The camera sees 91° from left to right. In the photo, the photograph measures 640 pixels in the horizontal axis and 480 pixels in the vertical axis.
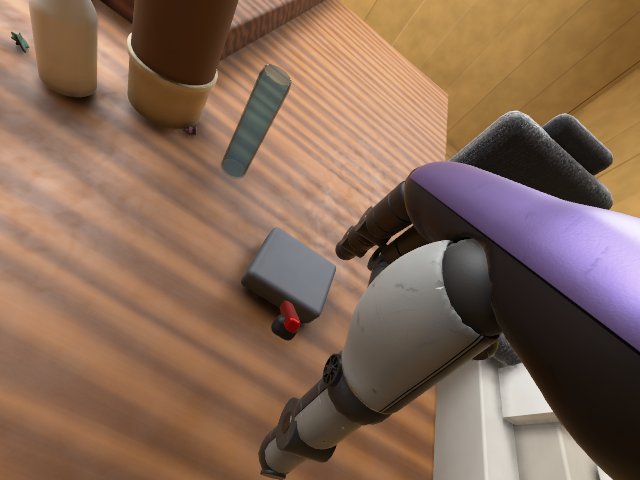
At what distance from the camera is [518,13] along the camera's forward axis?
245.2 centimetres

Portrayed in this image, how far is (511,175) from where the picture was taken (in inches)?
46.26

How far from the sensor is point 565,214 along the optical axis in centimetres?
10.0

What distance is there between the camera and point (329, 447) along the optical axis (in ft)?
0.600

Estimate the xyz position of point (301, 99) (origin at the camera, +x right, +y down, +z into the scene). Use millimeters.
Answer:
(-46, -349, 786)

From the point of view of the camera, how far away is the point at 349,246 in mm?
319

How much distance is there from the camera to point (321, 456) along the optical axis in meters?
0.188

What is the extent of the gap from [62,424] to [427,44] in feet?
10.878

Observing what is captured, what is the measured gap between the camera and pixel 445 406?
3.924 ft

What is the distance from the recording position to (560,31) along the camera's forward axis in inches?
96.52

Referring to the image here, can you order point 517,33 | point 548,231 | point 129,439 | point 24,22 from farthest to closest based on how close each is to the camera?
point 517,33
point 24,22
point 129,439
point 548,231

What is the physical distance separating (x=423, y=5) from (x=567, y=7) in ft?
3.407

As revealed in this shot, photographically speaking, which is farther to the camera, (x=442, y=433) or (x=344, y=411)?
(x=442, y=433)

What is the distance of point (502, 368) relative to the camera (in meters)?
1.189

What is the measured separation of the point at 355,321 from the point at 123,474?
0.997 feet

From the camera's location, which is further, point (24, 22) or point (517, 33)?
point (517, 33)

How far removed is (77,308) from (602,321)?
0.423m

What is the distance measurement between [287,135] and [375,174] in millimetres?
242

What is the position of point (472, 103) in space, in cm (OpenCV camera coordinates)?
(143.2, -128.2, 297.0)

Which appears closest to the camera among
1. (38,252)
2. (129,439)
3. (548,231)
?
(548,231)

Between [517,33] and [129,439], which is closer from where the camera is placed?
[129,439]

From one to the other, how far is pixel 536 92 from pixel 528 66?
24.4 centimetres

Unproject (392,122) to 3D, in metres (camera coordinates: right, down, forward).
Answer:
(0.229, -0.370, 0.997)
